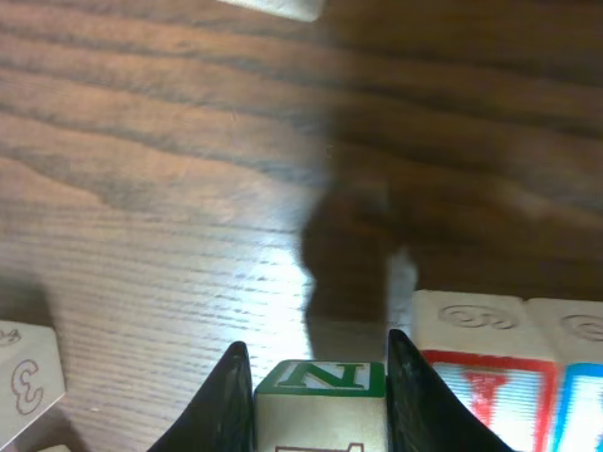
(1) Who is nearer to the camera, the spot at pixel column 435, row 231 or the spot at pixel column 91, row 352?
Solution: The spot at pixel column 435, row 231 is closer.
(2) Could you estimate how far the spot at pixel column 567, row 317 is from the camera, in cm?
Solution: Its depth is about 9.9 cm.
(3) Check whether the distance from the camera to the spot at pixel column 515, row 231 exceeds 20 cm. (Y/N)
Solution: N
(4) Is the spot at pixel column 403, row 178 nearer the camera than the spot at pixel column 285, row 357, or is it the reverse?
Solution: It's the spot at pixel column 403, row 178.
(5) What's the depth to the spot at pixel column 471, row 93, in cm?
Solution: Somewhere near 10.0 cm.
